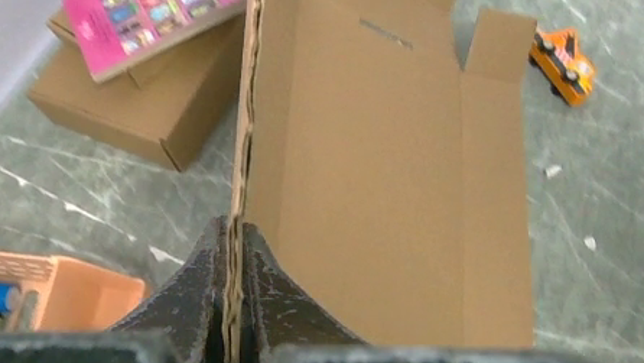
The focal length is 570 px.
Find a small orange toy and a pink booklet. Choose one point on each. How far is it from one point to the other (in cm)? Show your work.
Small orange toy: at (555, 54), depth ≈ 54.3 cm
Pink booklet: at (137, 10), depth ≈ 57.3 cm
Offset in the image plane ≈ 41.2 cm
Depth offset = 57.3 − 54.3 = 3.0 cm
Total distance = √(offset in the image plane² + depth offset²) = √(41.2² + 3.0²) = 41.3 cm
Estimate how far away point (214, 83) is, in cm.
58.3
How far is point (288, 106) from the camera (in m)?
0.392
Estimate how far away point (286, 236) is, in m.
0.358
